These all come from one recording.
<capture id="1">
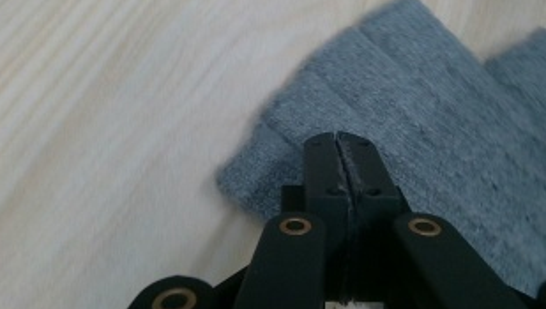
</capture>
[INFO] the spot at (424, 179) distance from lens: 9.8 centimetres
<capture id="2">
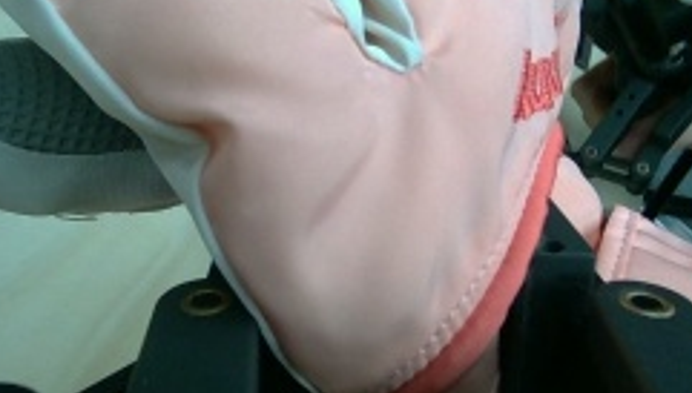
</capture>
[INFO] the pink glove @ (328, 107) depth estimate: 6.8 centimetres
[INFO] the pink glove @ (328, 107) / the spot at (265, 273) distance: 2.0 centimetres
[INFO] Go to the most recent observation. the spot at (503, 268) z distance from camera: 7.7 centimetres
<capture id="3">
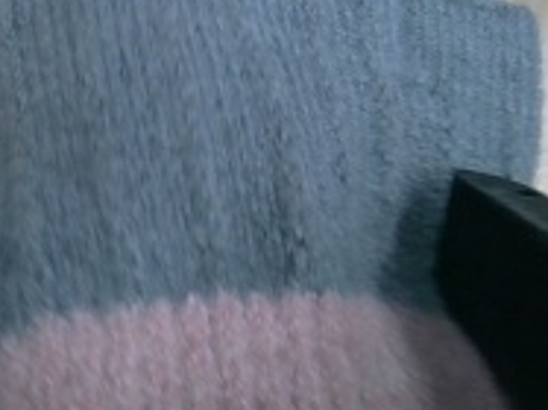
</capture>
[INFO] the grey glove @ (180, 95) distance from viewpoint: 8.7 centimetres
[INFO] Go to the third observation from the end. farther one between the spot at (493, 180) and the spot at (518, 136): the spot at (518, 136)
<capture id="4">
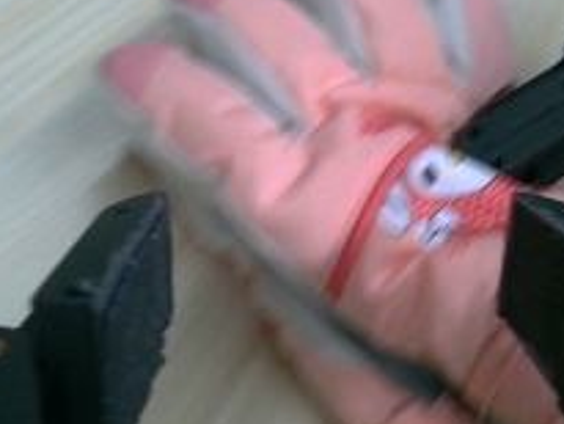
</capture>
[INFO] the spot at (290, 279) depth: 14.9 centimetres
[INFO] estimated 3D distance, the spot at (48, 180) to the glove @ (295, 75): 8.1 centimetres
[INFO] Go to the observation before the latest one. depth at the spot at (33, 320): 7.4 centimetres
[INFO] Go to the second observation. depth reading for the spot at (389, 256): 7.1 centimetres
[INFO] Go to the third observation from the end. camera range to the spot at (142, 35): 6.2 centimetres
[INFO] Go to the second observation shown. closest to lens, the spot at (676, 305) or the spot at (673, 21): the spot at (676, 305)
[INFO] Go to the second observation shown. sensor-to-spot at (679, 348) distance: 6.5 centimetres
